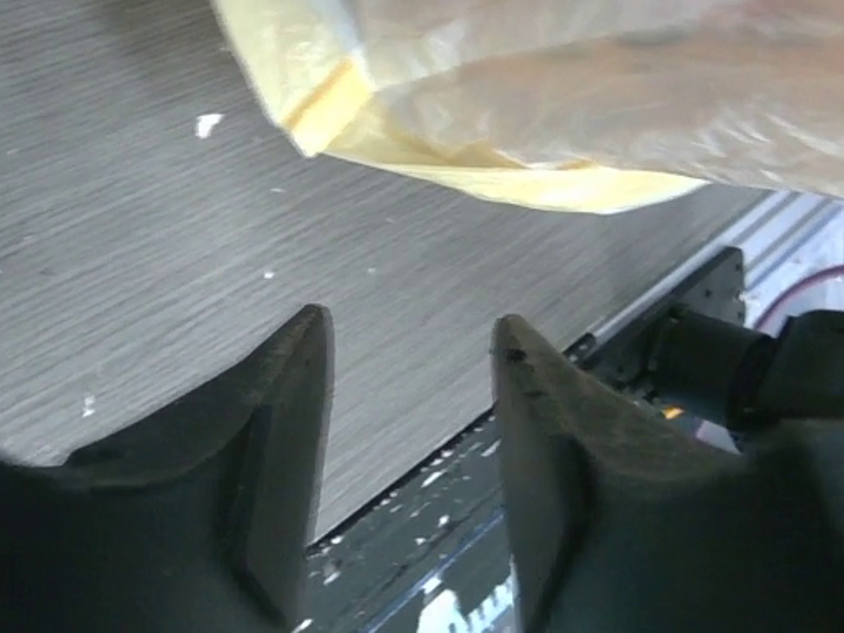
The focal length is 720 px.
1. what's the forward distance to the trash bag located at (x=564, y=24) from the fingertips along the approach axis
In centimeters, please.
3.4
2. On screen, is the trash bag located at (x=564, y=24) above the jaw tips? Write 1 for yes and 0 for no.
1
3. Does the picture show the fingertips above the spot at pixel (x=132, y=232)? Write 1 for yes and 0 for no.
0
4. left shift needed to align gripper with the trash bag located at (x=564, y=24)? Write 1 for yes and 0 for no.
0
